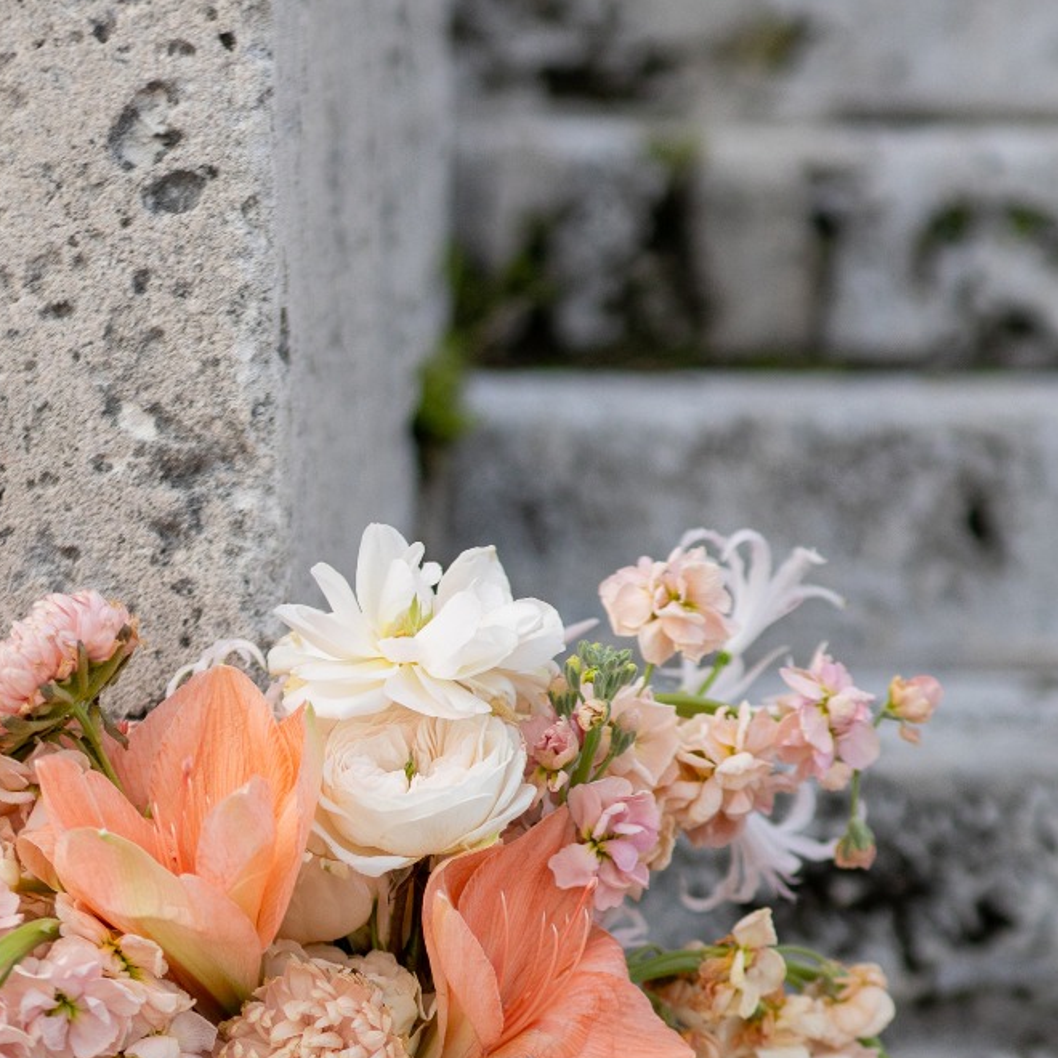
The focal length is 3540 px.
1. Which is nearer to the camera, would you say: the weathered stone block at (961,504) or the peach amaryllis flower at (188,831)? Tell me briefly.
The peach amaryllis flower is in front.
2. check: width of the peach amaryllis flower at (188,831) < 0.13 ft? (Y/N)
N.
